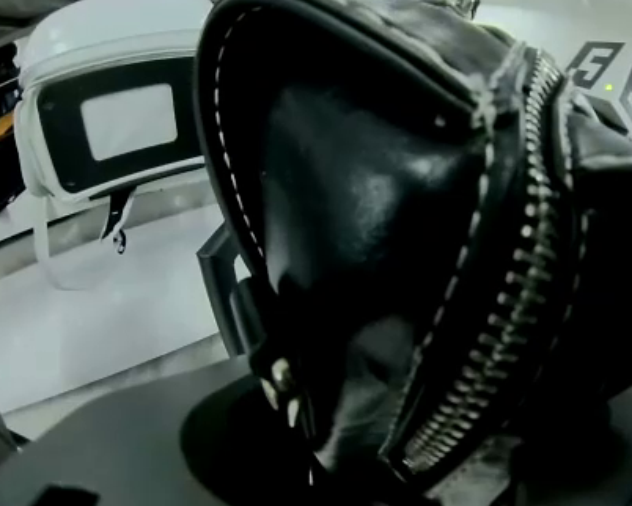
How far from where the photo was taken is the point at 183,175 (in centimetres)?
35.0

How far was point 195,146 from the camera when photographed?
0.336 m

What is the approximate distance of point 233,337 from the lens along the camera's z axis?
0.261 metres

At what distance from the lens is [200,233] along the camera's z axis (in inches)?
38.45

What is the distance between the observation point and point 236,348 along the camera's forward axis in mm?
269

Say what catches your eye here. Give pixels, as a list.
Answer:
- bag (404,220)

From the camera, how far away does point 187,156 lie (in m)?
0.338

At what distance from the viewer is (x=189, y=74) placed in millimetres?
267

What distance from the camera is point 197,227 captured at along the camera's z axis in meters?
1.002
